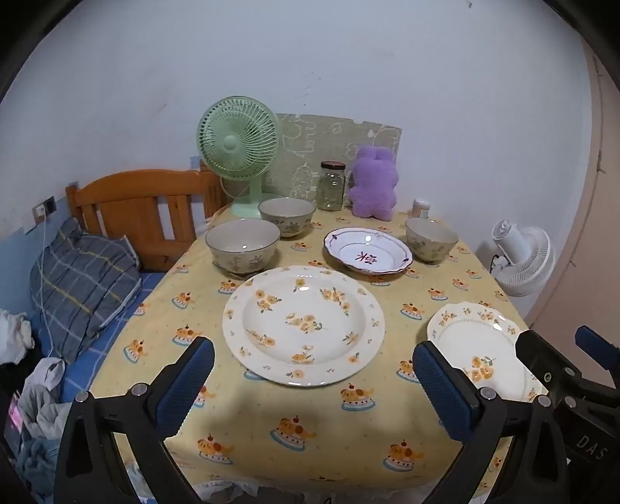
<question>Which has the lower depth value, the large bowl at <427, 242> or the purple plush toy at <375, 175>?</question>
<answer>the large bowl</answer>
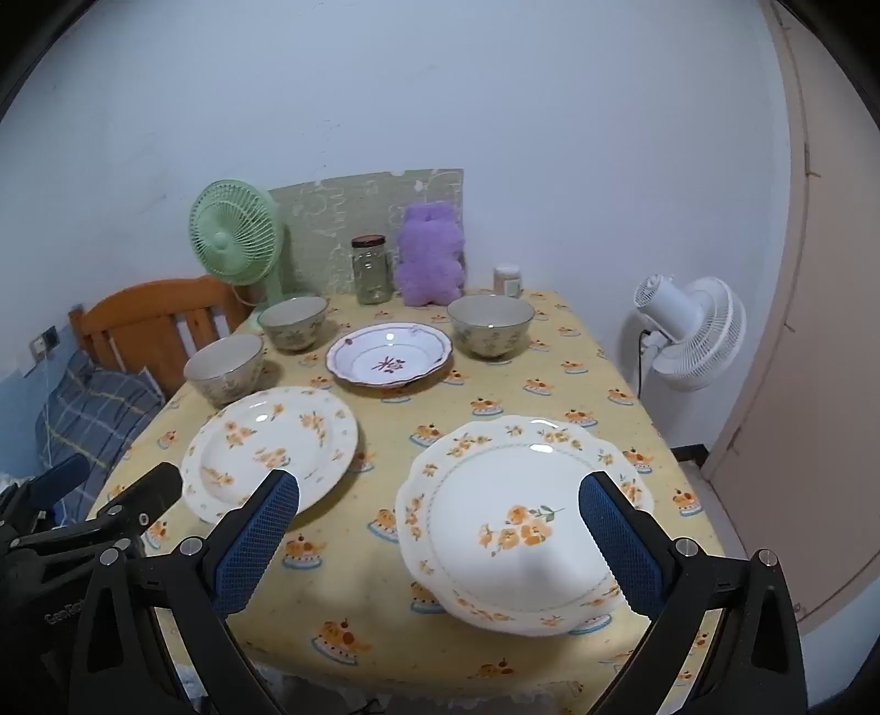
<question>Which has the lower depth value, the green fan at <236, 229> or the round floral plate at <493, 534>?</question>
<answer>the round floral plate</answer>
